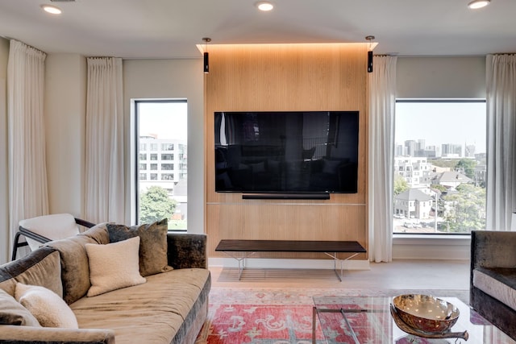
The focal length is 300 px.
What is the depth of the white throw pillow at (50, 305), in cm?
144.9
